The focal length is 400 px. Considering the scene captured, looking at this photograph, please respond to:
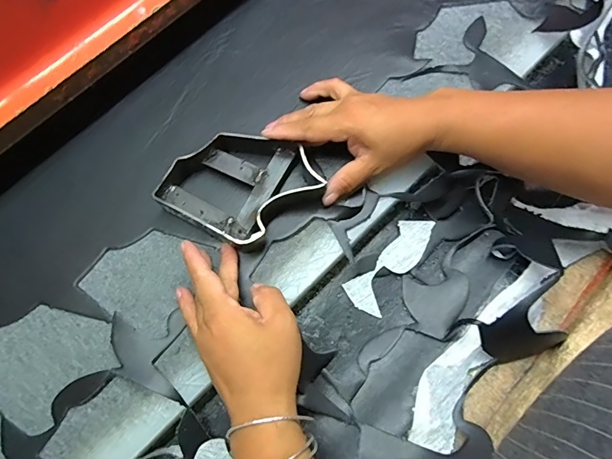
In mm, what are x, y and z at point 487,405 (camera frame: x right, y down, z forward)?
(158, 153, 355)

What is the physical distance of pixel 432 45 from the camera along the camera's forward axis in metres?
0.45

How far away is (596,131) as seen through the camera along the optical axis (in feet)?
1.03

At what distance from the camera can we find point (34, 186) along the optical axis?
42.4 centimetres

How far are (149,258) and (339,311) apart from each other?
0.19 m

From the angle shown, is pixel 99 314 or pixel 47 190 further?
pixel 47 190

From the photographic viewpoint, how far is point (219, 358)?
28.6 cm

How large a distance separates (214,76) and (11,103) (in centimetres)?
19.0

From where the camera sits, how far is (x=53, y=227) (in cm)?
39.4

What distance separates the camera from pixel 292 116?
15.24 inches

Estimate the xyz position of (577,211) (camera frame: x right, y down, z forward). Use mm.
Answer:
(253, -17, 387)

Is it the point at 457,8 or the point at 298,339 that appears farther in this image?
the point at 457,8

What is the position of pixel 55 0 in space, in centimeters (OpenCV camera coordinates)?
(-20.7, -18.9, 31.7)

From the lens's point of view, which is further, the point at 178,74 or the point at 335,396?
the point at 178,74

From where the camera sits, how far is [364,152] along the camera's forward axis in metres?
0.36

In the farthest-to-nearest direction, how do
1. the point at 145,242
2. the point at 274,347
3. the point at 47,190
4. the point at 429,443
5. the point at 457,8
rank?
the point at 457,8 → the point at 47,190 → the point at 145,242 → the point at 429,443 → the point at 274,347

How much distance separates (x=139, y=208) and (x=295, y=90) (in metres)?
0.20

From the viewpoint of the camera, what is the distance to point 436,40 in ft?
1.47

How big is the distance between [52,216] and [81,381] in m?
0.17

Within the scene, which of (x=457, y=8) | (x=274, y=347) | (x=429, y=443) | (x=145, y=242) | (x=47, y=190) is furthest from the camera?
(x=457, y=8)

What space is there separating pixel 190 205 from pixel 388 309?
0.705ft

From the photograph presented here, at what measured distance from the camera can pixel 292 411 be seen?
280 mm

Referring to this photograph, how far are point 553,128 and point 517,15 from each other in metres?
0.21
